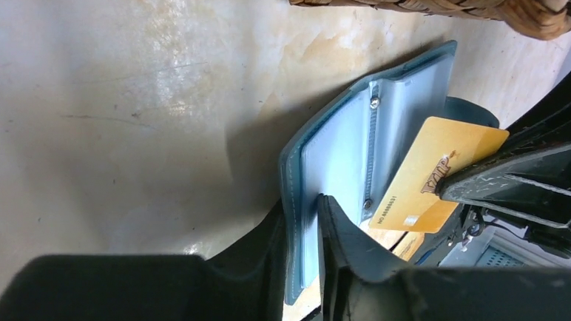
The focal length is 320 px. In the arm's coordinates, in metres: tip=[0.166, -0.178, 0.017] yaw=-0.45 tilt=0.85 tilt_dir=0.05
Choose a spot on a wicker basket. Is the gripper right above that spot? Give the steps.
Wicker basket: pixel (544, 9)
Going straight down, the gripper lands at: (306, 203)
Offset right in the image ≈ -0.007 m (as if seen from straight overhead; perspective puts the point's pixel right of the landing spot)
Offset up in the image ≈ 0.086 m
Image right, in the arm's axes = (cos(yaw), sin(yaw)) = (cos(-0.45), sin(-0.45)) = (0.900, -0.435)
Image up, in the arm's axes = (-sin(yaw), cos(yaw)) = (0.435, 0.900)
Move = offset right × image right + offset up × image up = -0.007 × (0.900, -0.435) + 0.086 × (0.435, 0.900) = (0.031, 0.080) m
Target = tip + move = (0.166, -0.178) + (0.031, 0.080) = (0.197, -0.098) m
Length of the move = √(0.031² + 0.080²) = 0.086 m
Lined up (within 0.02 m)? 0.086 ≥ 0.02, so no
